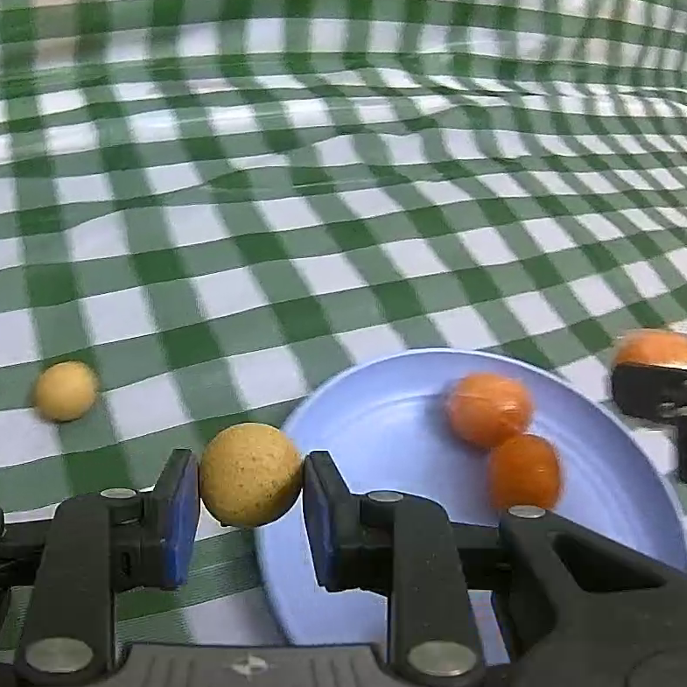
If the camera pans right, does the yellow fruit at pixel column 65, row 389 leave the frame later or earlier than whatever is at the centre right now?
earlier
In the camera's view, should the gripper head right or left to get from the speckled yellow ball at pixel column 250, row 468 to the yellow fruit at pixel column 65, row 389?
left
